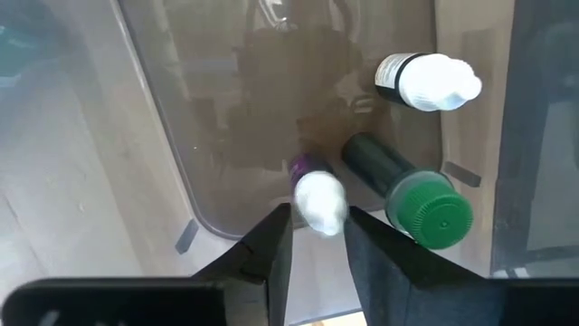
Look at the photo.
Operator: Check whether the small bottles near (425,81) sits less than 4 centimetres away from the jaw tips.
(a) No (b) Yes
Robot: a
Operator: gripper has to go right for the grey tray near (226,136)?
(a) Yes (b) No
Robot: b
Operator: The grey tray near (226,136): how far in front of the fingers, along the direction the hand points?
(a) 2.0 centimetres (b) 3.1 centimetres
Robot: b
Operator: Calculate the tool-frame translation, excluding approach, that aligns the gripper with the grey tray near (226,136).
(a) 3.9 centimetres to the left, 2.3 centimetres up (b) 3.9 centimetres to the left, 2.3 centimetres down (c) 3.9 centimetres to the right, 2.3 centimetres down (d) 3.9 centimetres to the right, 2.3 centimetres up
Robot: a
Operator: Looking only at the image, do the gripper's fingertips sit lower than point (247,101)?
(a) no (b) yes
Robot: b
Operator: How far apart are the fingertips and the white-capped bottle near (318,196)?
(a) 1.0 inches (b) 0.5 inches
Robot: b
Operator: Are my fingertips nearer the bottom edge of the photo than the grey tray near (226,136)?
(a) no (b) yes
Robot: b
